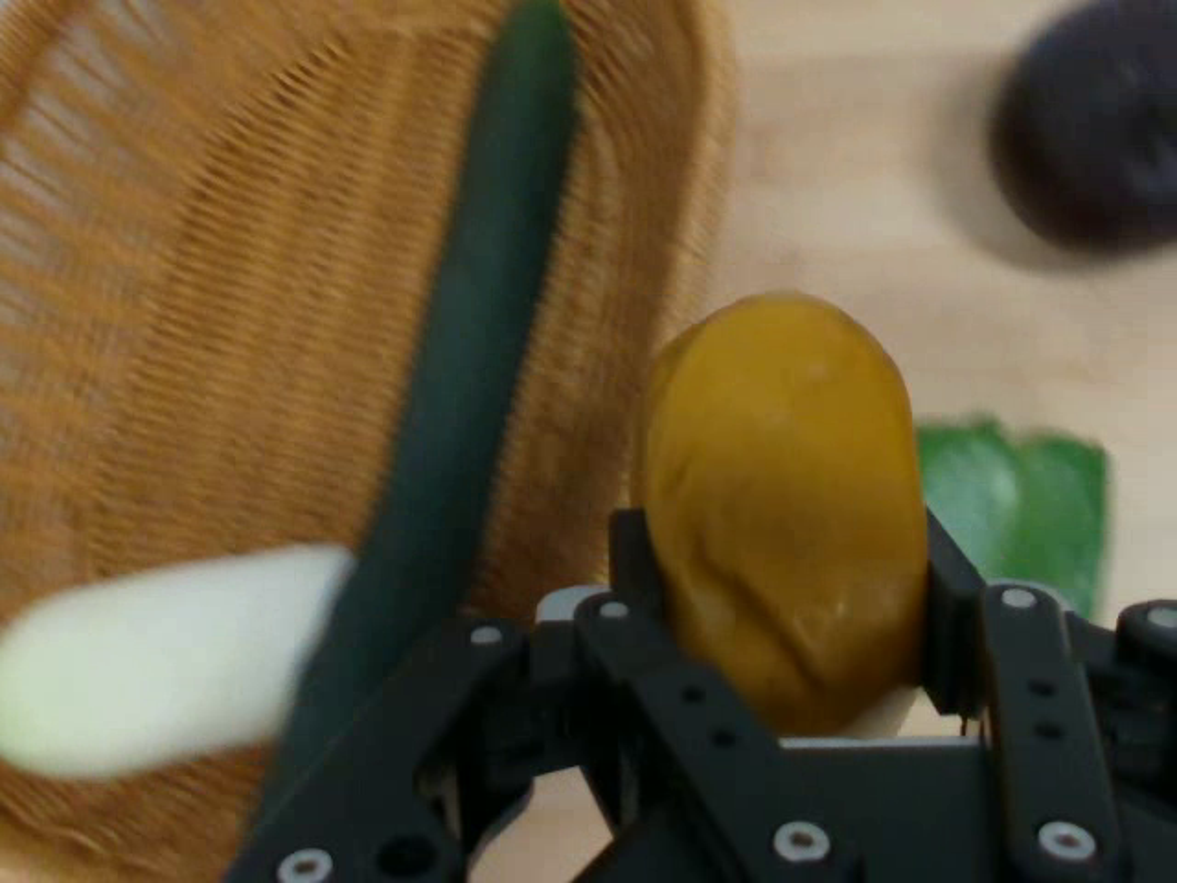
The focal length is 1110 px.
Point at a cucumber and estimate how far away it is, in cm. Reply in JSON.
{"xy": [462, 385], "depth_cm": 32.2}
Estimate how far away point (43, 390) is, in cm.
39.7
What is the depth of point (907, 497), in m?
0.165
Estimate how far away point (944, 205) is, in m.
0.370
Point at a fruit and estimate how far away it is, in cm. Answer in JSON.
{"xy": [784, 508], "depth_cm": 16.0}
